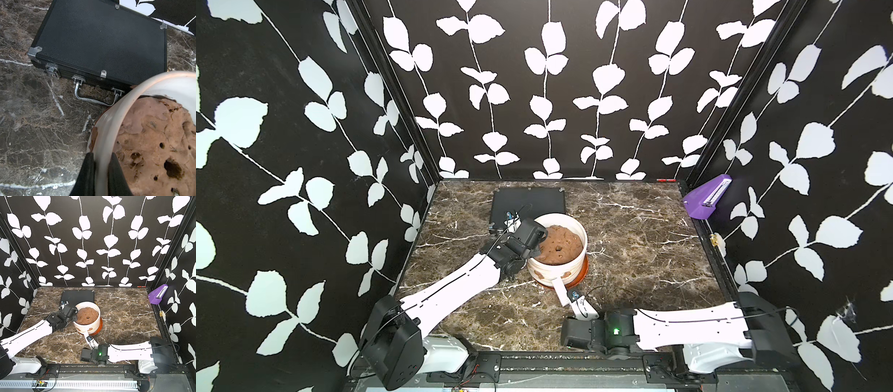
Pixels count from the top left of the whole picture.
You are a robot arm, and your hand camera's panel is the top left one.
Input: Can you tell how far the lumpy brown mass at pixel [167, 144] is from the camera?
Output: 12.5 centimeters
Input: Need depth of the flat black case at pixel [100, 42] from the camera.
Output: 24.3 centimeters
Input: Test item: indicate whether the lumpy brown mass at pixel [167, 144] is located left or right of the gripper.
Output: Right
